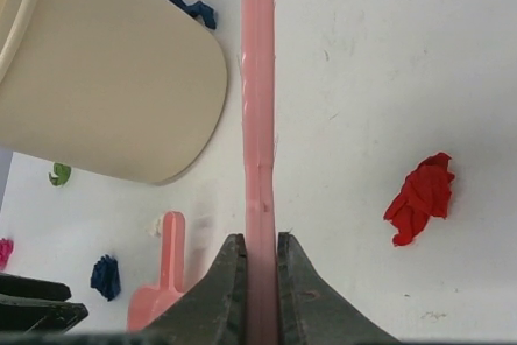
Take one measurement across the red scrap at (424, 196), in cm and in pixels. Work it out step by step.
True size ≈ 5.8 cm
Edges: (390, 220), (454, 175)
Apparent size = sqrt((454 - 390)^2 + (220 - 175)^2) = 78 px
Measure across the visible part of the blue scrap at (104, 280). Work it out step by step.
True size ≈ 5.3 cm
Edges: (101, 258), (107, 300)
Apparent size = sqrt((107 - 101)^2 + (300 - 258)^2) = 42 px
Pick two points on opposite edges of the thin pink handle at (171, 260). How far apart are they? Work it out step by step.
True size ≈ 8.2 cm
Edges: (171, 288), (173, 211)
Apparent size = sqrt((173 - 171)^2 + (288 - 211)^2) = 77 px
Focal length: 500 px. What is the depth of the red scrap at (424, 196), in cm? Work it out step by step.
Depth = focal length * true size / apparent size = 500 * 5.8 / 78 = 37.2 cm
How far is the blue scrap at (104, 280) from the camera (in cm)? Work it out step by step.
Depth = focal length * true size / apparent size = 500 * 5.3 / 42 = 63.1 cm
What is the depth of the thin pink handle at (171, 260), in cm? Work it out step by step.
Depth = focal length * true size / apparent size = 500 * 8.2 / 77 = 53.2 cm
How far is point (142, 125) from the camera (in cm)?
50.8
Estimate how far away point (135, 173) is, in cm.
56.7
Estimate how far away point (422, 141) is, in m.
0.389
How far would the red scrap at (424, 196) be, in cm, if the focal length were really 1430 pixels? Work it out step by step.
Depth = focal length * true size / apparent size = 1430 * 5.8 / 78 = 106.3 cm
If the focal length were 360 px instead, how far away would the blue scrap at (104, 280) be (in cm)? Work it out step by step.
Depth = focal length * true size / apparent size = 360 * 5.3 / 42 = 45.4 cm
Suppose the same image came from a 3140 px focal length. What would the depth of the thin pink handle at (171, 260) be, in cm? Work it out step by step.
Depth = focal length * true size / apparent size = 3140 * 8.2 / 77 = 334.4 cm
